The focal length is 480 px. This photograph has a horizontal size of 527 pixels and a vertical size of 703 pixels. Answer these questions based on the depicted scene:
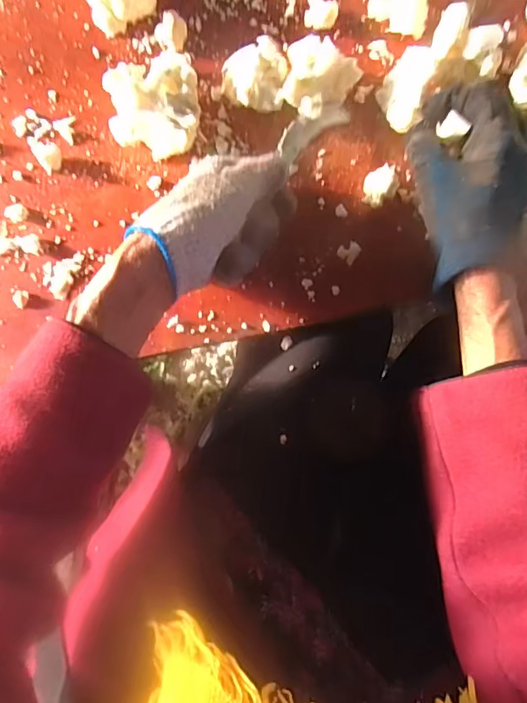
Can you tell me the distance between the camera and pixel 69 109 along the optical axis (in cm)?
41.4

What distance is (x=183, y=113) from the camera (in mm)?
381

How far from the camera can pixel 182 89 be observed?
378 millimetres

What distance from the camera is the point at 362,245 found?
0.392 meters

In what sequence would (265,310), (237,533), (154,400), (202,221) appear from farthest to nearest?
(154,400), (265,310), (237,533), (202,221)

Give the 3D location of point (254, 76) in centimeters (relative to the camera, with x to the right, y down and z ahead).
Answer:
(-0.7, -21.9, 38.1)

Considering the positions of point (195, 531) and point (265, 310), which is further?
point (265, 310)

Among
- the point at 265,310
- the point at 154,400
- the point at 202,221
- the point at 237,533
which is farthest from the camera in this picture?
the point at 154,400

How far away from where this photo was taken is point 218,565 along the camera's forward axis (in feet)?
1.089

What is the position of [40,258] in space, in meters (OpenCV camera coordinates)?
(-0.183, -0.076, 0.393)

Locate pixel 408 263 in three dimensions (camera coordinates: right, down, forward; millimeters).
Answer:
(118, -71, 389)

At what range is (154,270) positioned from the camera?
12.06 inches

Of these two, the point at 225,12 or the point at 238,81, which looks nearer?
the point at 238,81

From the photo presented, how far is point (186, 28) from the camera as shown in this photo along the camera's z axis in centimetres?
42.0

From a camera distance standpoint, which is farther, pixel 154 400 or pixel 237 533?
pixel 154 400

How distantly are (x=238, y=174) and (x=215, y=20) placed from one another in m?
0.204

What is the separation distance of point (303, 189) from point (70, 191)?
19.6cm

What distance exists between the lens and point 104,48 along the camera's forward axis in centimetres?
42.3

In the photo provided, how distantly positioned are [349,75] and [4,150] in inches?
11.65

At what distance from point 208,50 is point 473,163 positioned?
0.822 ft

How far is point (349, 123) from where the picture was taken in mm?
410

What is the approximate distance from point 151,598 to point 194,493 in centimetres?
7.7

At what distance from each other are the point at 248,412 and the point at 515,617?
0.220 metres
